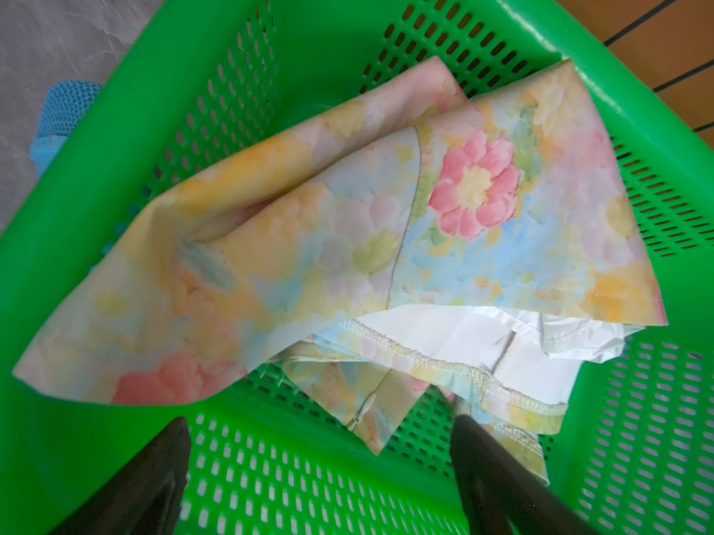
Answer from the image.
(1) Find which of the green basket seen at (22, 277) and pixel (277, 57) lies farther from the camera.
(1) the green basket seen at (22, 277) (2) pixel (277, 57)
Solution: 2
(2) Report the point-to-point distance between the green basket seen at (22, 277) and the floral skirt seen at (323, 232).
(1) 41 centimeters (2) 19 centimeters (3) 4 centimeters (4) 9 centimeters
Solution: 4
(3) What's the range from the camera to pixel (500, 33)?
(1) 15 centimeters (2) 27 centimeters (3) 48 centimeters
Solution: 1
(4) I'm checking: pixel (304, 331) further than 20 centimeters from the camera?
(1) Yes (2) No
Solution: 2
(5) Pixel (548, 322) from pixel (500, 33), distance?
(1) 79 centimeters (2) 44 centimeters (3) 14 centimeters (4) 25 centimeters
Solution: 3
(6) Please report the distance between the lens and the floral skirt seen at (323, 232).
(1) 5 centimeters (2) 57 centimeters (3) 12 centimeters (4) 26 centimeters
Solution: 3
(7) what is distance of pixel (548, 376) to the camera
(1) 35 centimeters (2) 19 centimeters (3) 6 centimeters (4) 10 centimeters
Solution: 2
